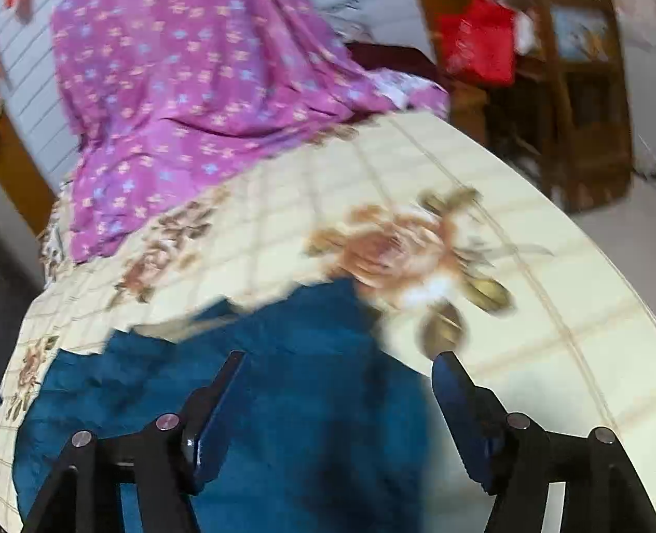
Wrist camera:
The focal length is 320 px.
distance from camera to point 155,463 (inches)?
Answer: 2.1 in.
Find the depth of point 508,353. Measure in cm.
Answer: 24.4 cm.
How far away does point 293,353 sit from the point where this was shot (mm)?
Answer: 252 mm.
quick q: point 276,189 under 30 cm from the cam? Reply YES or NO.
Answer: NO.
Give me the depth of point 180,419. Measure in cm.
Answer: 7.0 cm.
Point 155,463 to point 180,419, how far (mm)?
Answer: 17 mm.
